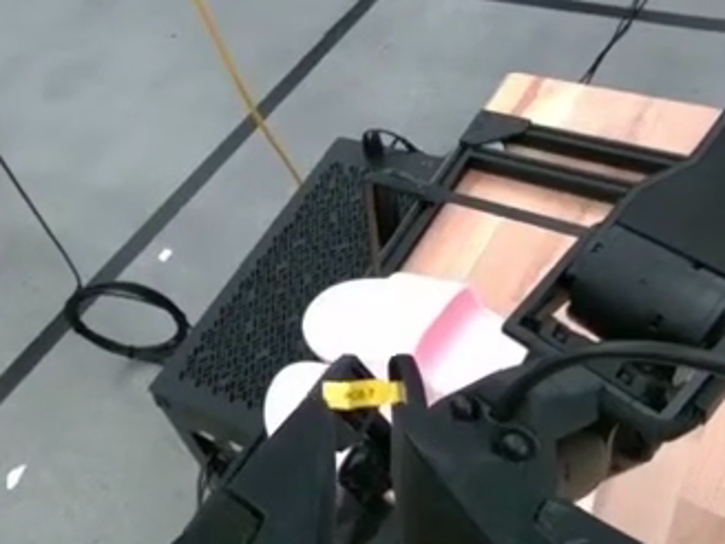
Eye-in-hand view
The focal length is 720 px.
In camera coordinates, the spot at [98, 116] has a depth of 2.59 meters.
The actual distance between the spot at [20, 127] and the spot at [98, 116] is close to 0.32 meters.
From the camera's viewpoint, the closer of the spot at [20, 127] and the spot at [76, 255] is the spot at [76, 255].
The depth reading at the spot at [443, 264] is 0.72 meters.
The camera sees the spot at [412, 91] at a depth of 2.41 meters.
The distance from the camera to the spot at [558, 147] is 0.81 meters.
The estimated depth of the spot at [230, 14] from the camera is 2.96 meters.
